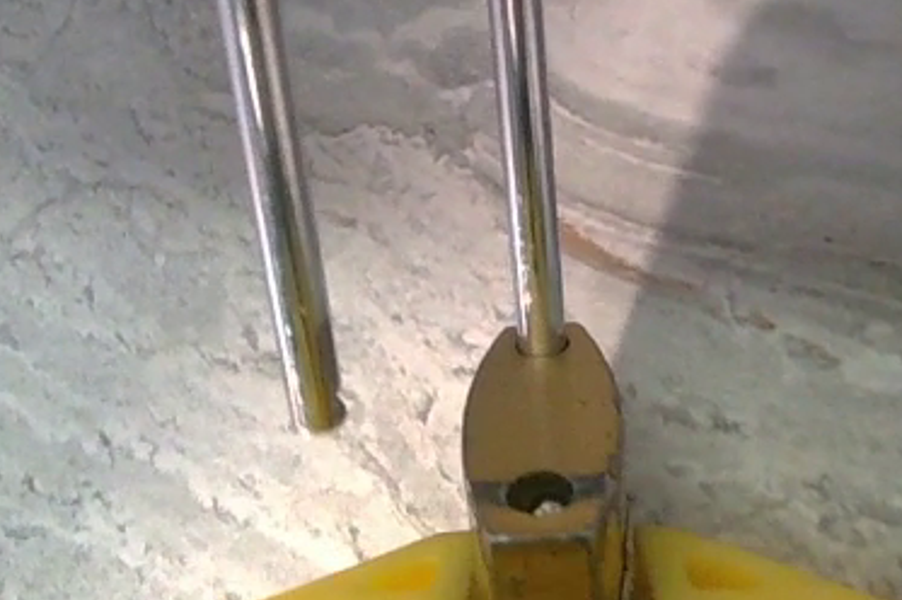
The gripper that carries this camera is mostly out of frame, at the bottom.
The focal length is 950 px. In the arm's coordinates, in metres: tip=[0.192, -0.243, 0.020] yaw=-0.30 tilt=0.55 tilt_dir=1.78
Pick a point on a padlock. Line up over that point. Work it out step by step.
Padlock: at (540, 417)
Where the gripper would land: (552, 581)
Offset right in the image ≈ 0.003 m
Offset up in the image ≈ 0.018 m
Image right, in the arm's axes = (cos(yaw), sin(yaw)) = (cos(-0.30), sin(-0.30)) = (0.955, -0.296)
Image up, in the arm's axes = (-sin(yaw), cos(yaw)) = (0.296, 0.955)
Move = offset right × image right + offset up × image up = 0.003 × (0.955, -0.296) + 0.018 × (0.296, 0.955) = (0.008, 0.016) m
Target = tip + move = (0.192, -0.243) + (0.008, 0.016) = (0.200, -0.227) m
Distance to move = √(0.008² + 0.016²) = 0.018 m
Lined up before moving (within 0.02 m)? 0.018 < 0.02, so yes
